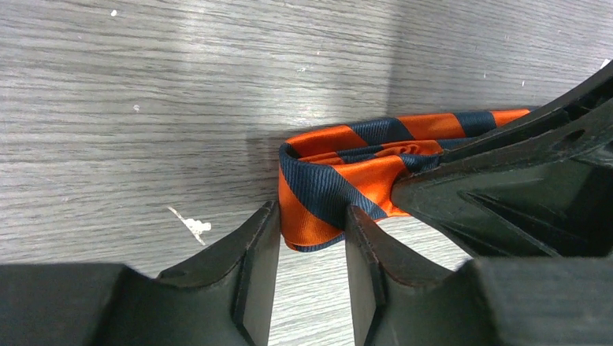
Hey, which is nearer the camera, the spot at (291, 45) or the spot at (374, 241)? Reply in plain English. Answer: The spot at (374, 241) is nearer.
Depth estimate for the spot at (288, 41), please. (Unit: cm) Reply in plain English. Answer: Roughly 13.3cm from the viewpoint.
Is the spot at (434, 179) more remote from the camera than the spot at (555, 34)? True or false? Answer: False.
What depth does the camera see the spot at (273, 145) at in cm? Reply in plain English. Answer: Close to 14.5cm.
